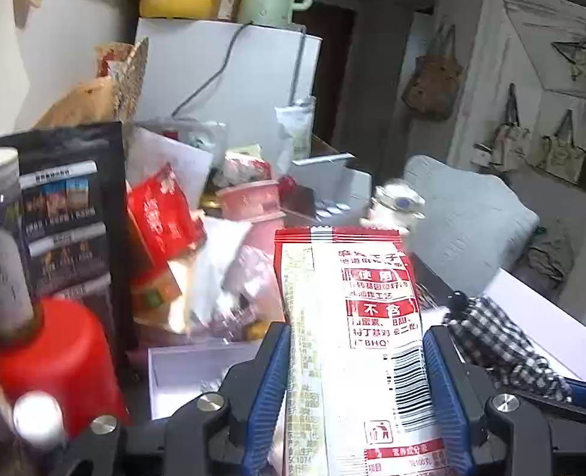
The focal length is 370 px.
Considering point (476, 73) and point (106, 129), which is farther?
point (476, 73)

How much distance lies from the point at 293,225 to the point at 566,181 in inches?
82.21

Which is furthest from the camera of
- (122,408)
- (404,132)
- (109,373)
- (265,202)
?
(404,132)

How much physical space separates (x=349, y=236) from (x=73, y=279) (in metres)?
0.258

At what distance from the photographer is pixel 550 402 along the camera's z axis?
0.374ft

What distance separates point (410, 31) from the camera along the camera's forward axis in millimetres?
2746

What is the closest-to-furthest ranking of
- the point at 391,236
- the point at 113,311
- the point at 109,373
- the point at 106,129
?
the point at 391,236 → the point at 109,373 → the point at 106,129 → the point at 113,311

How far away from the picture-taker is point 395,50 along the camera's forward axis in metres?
2.956

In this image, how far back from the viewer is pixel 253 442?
0.074m

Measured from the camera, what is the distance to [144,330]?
371 mm

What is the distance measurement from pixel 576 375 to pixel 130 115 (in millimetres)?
825

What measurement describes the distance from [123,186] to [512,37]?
2.254 metres

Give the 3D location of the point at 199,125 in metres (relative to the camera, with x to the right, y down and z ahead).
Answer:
(-0.152, -0.174, 0.548)

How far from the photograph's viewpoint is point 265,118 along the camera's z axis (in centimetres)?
98.6

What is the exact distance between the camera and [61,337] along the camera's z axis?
21.2 cm

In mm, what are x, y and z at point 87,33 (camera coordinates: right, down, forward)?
(-481, -445, 636)

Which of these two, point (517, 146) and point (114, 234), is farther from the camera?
point (517, 146)

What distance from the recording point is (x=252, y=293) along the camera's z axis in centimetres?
37.1

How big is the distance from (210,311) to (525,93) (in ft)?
7.537

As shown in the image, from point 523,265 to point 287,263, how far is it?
2165 millimetres

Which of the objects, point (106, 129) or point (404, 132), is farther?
point (404, 132)

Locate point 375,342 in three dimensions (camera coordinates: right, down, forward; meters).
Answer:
(0.027, 0.035, 0.118)

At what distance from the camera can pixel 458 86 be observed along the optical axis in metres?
1.907
